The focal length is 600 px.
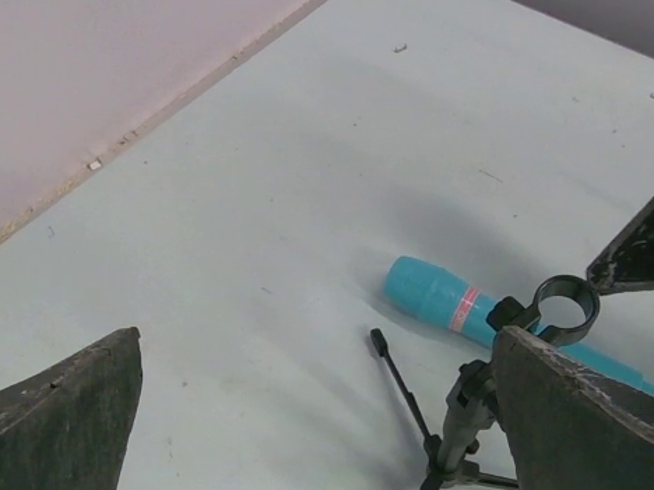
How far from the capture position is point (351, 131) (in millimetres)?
624

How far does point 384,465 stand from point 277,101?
15.76 inches

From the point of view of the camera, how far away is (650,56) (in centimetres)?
71.5

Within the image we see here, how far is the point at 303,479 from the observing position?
0.43m

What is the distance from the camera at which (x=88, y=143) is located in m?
0.63

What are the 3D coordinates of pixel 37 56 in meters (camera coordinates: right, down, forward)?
(-0.258, -0.168, 0.536)

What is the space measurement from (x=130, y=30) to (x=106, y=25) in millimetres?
27

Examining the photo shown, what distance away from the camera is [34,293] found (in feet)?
1.77

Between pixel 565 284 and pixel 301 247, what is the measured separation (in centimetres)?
29.8

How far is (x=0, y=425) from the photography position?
8.6 cm

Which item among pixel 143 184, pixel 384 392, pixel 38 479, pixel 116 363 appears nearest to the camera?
pixel 38 479

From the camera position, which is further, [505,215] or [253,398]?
[505,215]

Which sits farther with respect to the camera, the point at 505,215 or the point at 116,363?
the point at 505,215

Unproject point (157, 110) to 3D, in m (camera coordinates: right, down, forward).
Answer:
(-0.189, -0.148, 0.670)

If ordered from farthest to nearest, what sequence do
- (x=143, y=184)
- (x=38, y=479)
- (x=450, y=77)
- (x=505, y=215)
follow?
(x=450, y=77), (x=143, y=184), (x=505, y=215), (x=38, y=479)

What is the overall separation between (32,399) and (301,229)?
18.25 inches

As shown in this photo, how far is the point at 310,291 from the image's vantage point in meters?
0.52

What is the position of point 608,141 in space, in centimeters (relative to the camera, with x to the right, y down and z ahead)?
(27.5, -10.1, 59.2)

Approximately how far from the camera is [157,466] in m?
0.44

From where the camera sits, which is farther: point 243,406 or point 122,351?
point 243,406

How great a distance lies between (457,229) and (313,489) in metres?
0.26

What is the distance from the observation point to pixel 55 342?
51.0 cm

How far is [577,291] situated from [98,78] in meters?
0.50
